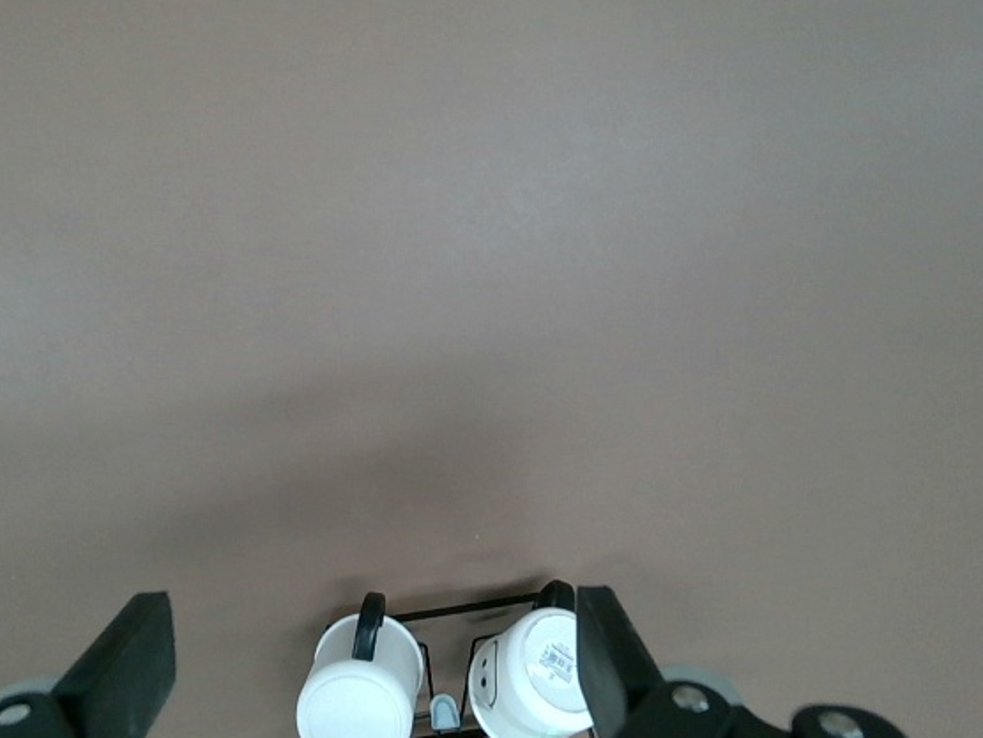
What is the depth value of the cup near (365,680)? Answer in a sentence.
From the look of it, the cup near (365,680) is 0.498m from the camera.
How far must the end effector travel sideways and vertically to aim directly at the cup near (365,680)? Answer in a sentence.
Before approaching the cup near (365,680), the arm must first move 0.028m left and 0.218m down.
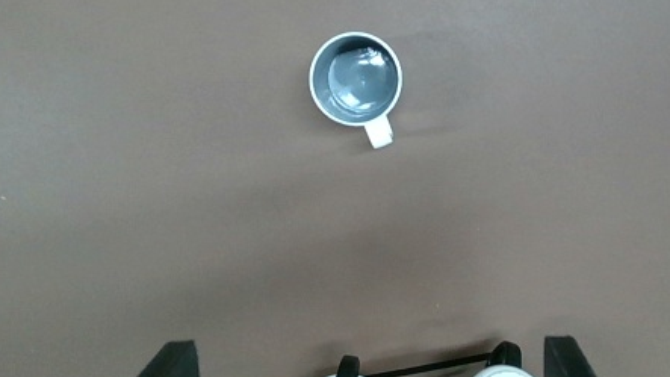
What is the depth value of the cup near (354,71)? Answer in a sentence.
From the look of it, the cup near (354,71) is 0.592m from the camera.
How far must the end effector travel sideways and vertically to aim directly at the cup near (354,71)? Answer in a sentence.
Before approaching the cup near (354,71), the arm must first move 0.042m left and 0.074m up.
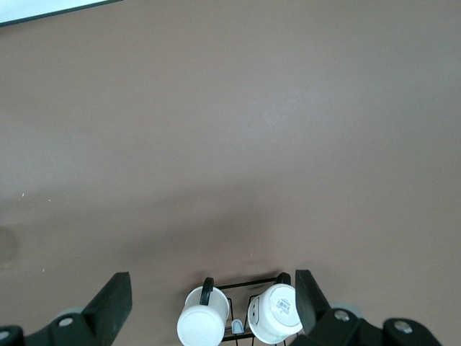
What is the depth value of the cup near (204,316)? Answer in a sentence.
From the look of it, the cup near (204,316) is 0.496m from the camera.
How far must the end effector travel sideways and vertically to aim directly at the cup near (204,316)? Answer in a sentence.
Before approaching the cup near (204,316), the arm must first move 0.037m left and 0.232m down.
